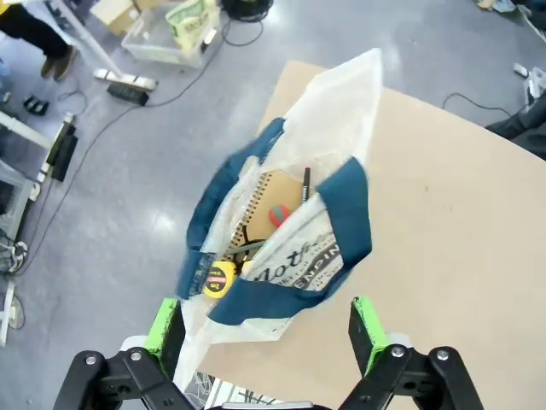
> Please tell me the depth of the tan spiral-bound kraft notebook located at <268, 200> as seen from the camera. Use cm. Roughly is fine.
49 cm.
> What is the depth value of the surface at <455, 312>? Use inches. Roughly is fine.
19 in.
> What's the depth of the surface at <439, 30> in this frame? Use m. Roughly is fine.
1.48 m.
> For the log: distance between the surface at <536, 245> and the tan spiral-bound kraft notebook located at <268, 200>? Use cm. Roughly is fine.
57 cm.
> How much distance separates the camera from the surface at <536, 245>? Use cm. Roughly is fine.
49 cm.
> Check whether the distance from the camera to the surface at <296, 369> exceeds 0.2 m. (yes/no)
Yes.
